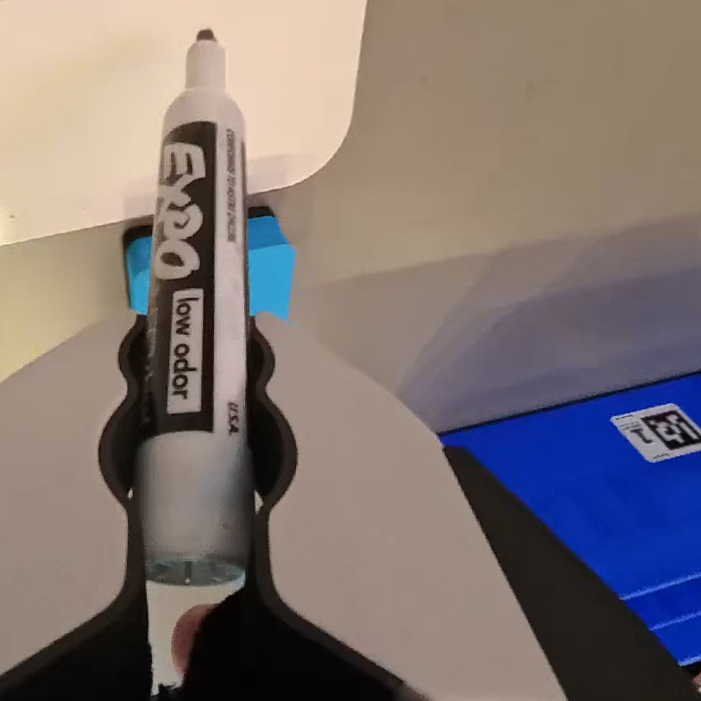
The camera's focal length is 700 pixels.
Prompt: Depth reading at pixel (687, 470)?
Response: 14.9 inches.

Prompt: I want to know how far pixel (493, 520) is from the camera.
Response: 3.5 inches.

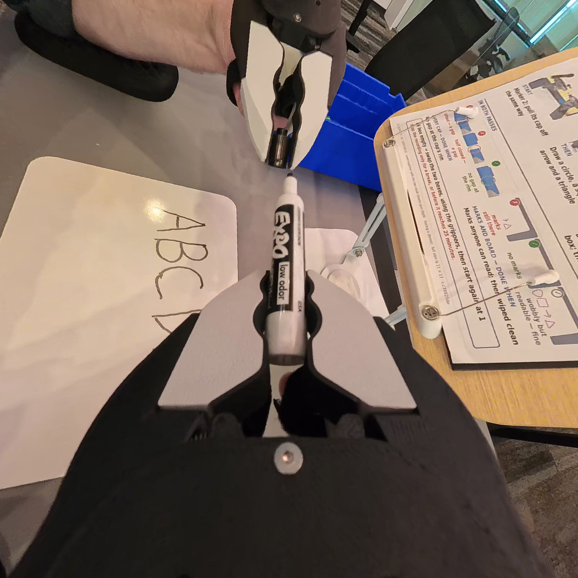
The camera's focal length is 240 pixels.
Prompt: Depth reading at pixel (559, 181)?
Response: 8.0 inches.

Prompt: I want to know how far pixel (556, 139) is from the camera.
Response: 8.6 inches.

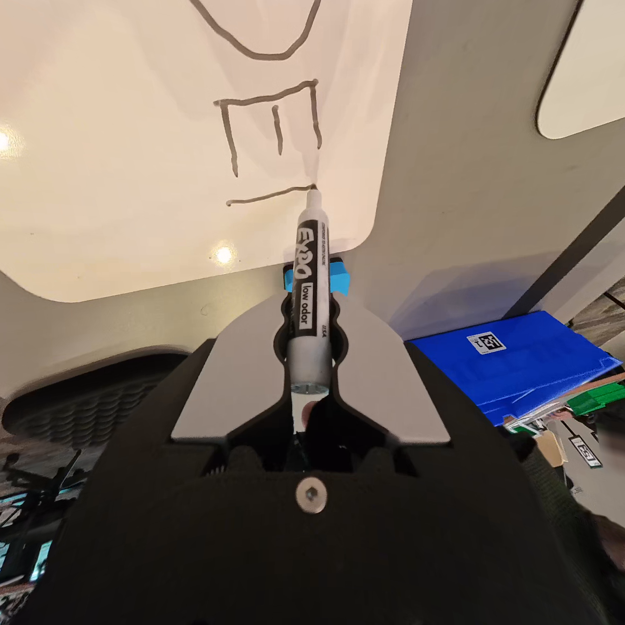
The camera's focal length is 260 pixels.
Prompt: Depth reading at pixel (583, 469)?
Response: 137.1 inches.

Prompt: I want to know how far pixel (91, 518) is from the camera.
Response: 1.9 inches.

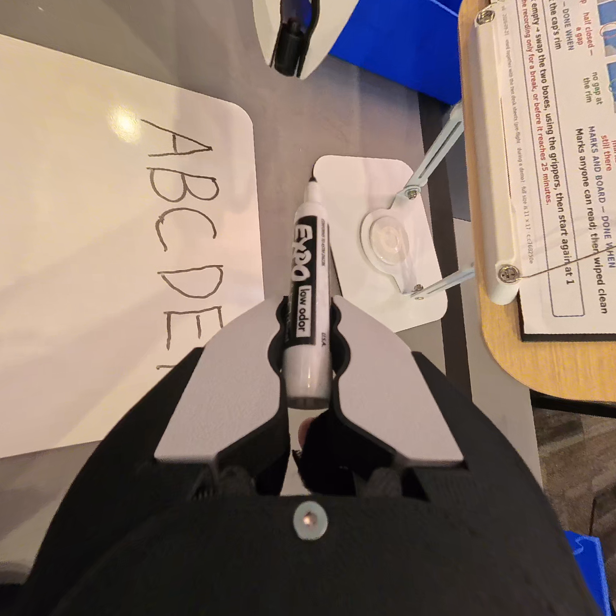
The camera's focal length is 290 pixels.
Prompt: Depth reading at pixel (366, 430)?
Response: 2.7 inches.

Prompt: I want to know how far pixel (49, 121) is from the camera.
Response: 9.6 inches.

